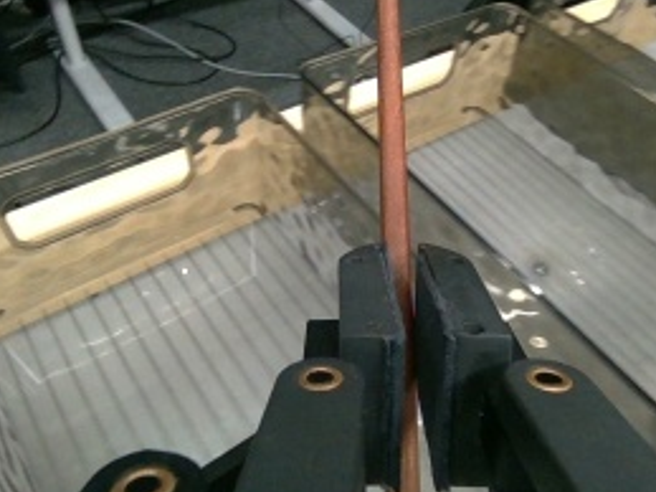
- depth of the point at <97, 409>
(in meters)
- 0.235 m
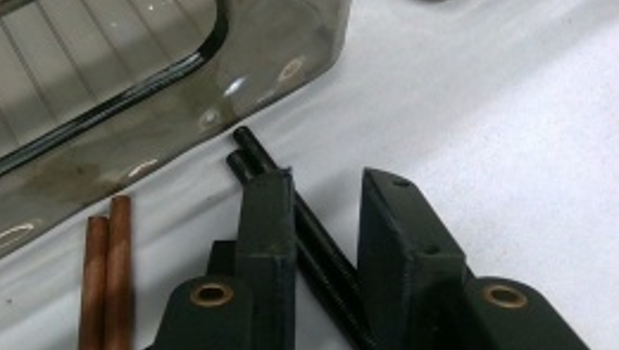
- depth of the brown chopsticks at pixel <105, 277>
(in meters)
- 0.110 m
